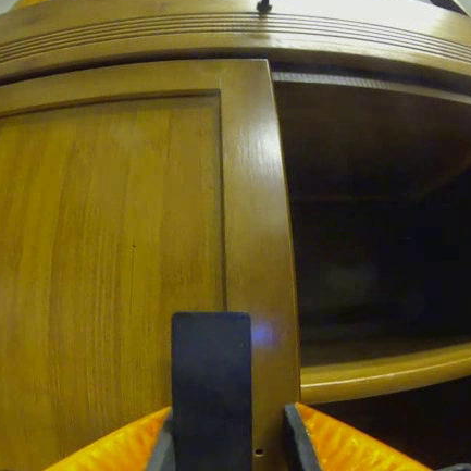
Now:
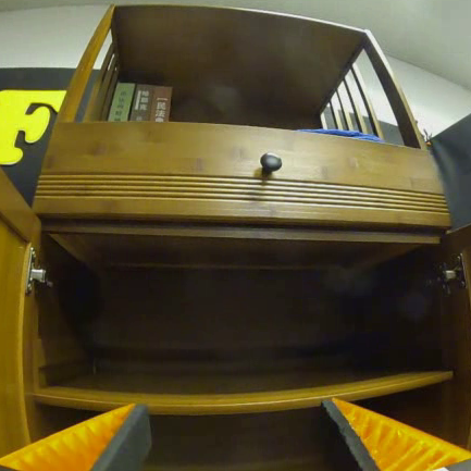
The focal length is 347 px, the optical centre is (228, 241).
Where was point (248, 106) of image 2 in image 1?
hidden
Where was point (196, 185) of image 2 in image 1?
[157, 24]
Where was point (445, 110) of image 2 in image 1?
out of view
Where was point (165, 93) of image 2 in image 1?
hidden
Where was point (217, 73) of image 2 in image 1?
out of view
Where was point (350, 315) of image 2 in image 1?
[415, 265]
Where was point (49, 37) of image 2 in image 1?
hidden
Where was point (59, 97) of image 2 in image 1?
hidden
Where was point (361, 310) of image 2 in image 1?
[431, 254]
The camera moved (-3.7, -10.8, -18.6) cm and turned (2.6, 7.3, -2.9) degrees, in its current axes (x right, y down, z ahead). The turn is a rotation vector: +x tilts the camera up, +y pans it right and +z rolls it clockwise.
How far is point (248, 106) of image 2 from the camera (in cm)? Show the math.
Match in image 1: hidden, so can't triangulate
Depth by eye ≈ 92.7 cm
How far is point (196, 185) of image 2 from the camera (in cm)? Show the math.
Match in image 1: (157, 24)
Lens distortion: too large to triangulate
Depth by eye ≈ 40.1 cm
